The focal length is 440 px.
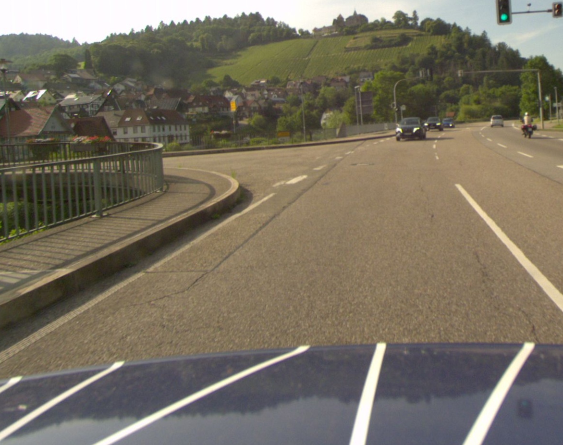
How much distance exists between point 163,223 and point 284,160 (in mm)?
12093

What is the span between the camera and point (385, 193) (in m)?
11.0

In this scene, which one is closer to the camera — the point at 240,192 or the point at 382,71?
the point at 240,192

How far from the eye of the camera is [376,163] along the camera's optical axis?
52.2ft

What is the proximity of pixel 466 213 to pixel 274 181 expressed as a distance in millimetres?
6019

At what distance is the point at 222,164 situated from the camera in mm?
18995

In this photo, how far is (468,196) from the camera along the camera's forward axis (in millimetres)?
9735

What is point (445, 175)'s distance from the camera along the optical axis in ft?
44.2

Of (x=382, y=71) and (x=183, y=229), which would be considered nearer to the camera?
(x=183, y=229)

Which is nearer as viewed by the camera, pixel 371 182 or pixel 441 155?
pixel 371 182

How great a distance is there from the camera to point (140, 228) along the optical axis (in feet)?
23.9

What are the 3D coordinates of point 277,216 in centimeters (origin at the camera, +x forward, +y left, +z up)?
(823, -2, 12)

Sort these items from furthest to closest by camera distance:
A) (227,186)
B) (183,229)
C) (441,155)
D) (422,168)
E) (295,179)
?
(441,155), (422,168), (295,179), (227,186), (183,229)

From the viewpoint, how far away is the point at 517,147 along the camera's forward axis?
2407 cm

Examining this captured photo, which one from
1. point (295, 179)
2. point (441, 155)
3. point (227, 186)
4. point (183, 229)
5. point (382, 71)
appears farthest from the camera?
point (382, 71)

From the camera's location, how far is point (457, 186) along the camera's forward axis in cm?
1126

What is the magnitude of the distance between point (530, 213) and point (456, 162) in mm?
10491

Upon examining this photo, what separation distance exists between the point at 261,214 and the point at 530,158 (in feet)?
46.6

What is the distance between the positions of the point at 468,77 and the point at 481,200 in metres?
35.3

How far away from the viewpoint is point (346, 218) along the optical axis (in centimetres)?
758

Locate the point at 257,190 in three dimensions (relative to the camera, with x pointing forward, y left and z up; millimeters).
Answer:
(11436, 499, 808)

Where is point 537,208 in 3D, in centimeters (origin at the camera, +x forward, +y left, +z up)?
(797, -509, 16)

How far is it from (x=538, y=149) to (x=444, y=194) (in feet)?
50.7
